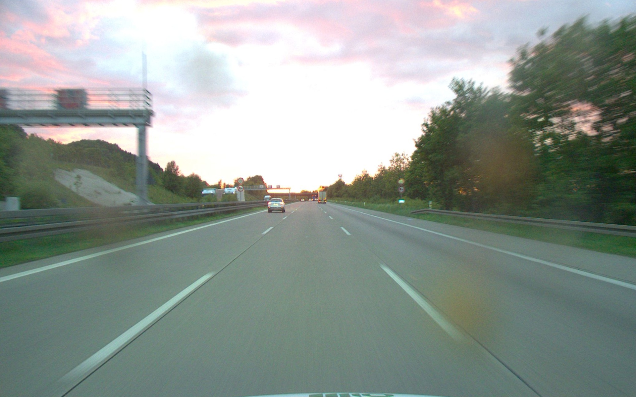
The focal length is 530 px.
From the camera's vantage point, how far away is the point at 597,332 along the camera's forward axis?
6.28 m

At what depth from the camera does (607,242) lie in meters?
16.7

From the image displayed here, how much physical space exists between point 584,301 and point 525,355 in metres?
3.50

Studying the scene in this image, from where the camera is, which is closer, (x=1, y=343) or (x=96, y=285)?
(x=1, y=343)

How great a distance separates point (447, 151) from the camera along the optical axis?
52.1 meters

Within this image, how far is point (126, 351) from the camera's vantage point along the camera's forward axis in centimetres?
539

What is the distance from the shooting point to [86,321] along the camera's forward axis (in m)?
6.71

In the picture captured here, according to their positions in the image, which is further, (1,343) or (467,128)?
(467,128)

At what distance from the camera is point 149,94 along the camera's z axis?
92.5 feet

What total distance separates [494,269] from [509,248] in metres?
5.24

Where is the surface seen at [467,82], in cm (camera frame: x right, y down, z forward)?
(1301, -974, 4835)

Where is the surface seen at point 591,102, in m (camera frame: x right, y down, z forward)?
(11.62, -3.84, 23.17)

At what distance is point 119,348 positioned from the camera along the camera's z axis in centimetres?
551

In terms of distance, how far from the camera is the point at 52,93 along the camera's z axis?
27460 millimetres

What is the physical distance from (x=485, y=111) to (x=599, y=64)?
1540 centimetres

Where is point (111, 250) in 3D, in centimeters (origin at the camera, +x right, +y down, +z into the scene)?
(-626, 156, 1581)

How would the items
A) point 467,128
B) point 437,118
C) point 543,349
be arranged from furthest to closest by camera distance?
point 437,118
point 467,128
point 543,349

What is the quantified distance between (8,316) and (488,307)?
6.55m

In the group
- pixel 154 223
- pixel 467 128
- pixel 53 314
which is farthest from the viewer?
pixel 467 128

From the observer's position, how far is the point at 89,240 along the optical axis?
17733 mm

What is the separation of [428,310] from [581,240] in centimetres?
1279

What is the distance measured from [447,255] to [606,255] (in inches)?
172
